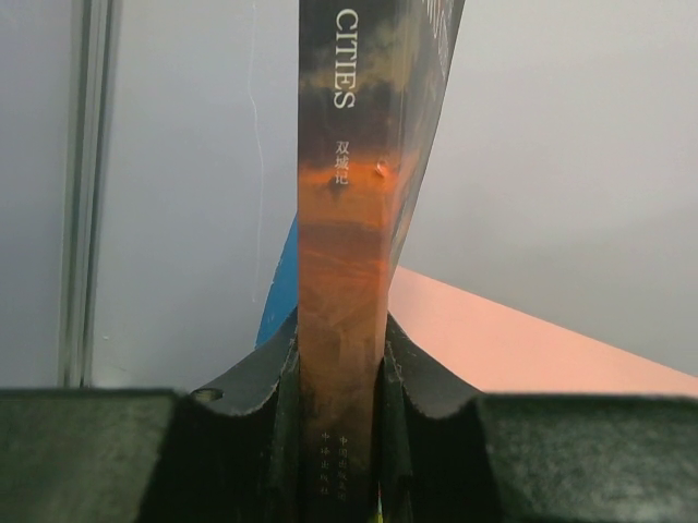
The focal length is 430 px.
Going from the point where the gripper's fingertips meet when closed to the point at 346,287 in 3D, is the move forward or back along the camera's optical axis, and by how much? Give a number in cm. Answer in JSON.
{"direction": "back", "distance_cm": 5.4}

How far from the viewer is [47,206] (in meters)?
0.463

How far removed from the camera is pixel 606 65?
0.413 metres

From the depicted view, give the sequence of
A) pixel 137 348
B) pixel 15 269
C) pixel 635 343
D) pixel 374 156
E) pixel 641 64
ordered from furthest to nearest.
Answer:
pixel 137 348 > pixel 635 343 > pixel 15 269 > pixel 641 64 > pixel 374 156

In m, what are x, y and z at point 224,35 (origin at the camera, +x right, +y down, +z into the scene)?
(-0.134, -0.243, 0.445)

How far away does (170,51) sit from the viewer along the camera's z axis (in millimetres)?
457

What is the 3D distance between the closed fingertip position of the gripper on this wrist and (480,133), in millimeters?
367

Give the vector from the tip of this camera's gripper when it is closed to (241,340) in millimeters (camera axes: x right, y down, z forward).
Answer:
(-148, 84, 433)

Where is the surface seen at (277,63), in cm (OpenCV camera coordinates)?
(-7.8, -21.4, 44.9)

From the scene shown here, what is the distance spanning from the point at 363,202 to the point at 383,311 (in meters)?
0.025

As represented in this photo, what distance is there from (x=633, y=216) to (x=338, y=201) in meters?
0.481

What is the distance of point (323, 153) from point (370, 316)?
3.7cm

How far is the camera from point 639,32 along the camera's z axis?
0.401 meters

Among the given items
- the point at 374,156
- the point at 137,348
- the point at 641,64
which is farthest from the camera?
the point at 137,348

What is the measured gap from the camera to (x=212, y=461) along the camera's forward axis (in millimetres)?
49

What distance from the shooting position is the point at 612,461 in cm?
3.1

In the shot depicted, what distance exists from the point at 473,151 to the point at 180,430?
46.2 centimetres

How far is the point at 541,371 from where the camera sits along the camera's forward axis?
26.4 cm

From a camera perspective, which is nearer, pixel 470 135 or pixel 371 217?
pixel 371 217

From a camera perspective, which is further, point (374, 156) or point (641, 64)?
point (641, 64)

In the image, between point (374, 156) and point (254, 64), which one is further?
point (254, 64)

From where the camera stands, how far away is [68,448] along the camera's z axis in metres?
0.032

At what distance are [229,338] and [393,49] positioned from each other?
1.806 feet

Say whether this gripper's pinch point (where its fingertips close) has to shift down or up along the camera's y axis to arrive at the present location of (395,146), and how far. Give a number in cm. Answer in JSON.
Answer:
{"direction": "up", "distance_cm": 4.4}

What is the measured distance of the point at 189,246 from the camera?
53.9 centimetres

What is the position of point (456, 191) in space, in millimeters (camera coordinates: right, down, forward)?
(118, -83, 473)

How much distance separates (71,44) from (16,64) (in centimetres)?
6.9
